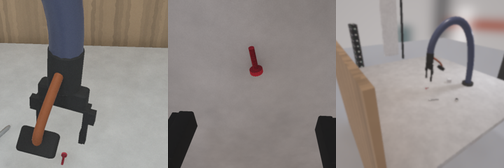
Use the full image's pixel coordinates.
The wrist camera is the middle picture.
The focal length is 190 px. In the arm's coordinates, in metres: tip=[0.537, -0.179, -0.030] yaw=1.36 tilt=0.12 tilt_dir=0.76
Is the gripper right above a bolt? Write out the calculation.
Bolt: pixel (255, 67)
Going straight down, the gripper lands at: (254, 55)
Error right in the picture ≈ 0.001 m
Error up in the picture ≈ -0.012 m
Picture right, in the arm's axes = (cos(yaw), sin(yaw)) = (cos(1.36), sin(1.36)) = (0.209, 0.978)
Picture up, in the arm's axes = (-sin(yaw), cos(yaw)) = (-0.978, 0.209)
Move = error right × picture right + error up × picture up = 0.001 × (0.209, 0.978) + (-0.012) × (-0.978, 0.209) = (0.012, -0.002) m
Goal = tip + move = (0.537, -0.179) + (0.012, -0.002) = (0.549, -0.181) m
Length of the move = √(0.012² + (-0.002)²) = 0.012 m
Lined up (within 0.02 m)? 0.012 < 0.02, so yes
